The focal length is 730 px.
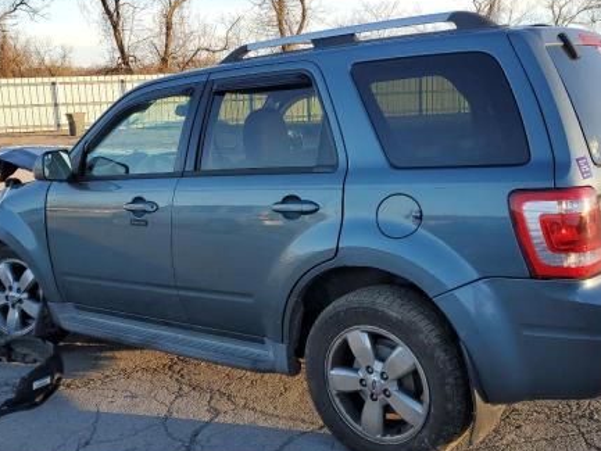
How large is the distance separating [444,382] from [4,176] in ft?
12.6

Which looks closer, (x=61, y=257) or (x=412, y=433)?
(x=412, y=433)

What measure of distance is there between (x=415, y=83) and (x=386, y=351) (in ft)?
3.91

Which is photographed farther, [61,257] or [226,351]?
[61,257]

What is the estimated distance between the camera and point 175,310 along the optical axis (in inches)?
158

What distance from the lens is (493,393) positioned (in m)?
2.95

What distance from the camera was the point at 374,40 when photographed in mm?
3401

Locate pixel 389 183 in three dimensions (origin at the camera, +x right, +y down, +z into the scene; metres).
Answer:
(0.38, -0.18, 3.11)

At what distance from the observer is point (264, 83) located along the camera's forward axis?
369cm

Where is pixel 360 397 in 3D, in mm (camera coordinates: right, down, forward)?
(280, 806, 3390)

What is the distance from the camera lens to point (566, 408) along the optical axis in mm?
3728

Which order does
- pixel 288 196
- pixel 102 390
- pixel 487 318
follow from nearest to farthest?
1. pixel 487 318
2. pixel 288 196
3. pixel 102 390

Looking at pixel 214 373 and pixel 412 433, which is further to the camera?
pixel 214 373

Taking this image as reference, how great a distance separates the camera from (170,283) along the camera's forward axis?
397cm

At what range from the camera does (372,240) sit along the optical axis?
3124mm

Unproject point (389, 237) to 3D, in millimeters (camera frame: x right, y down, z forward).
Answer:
(378, 53, 3091)

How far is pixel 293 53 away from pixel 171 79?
0.87 metres

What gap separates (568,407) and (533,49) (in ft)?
6.24

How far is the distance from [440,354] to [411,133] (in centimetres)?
95

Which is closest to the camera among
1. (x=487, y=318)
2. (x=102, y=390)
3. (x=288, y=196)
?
(x=487, y=318)

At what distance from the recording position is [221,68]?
12.9 ft

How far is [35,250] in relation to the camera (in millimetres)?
4694

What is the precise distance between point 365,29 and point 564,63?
956mm
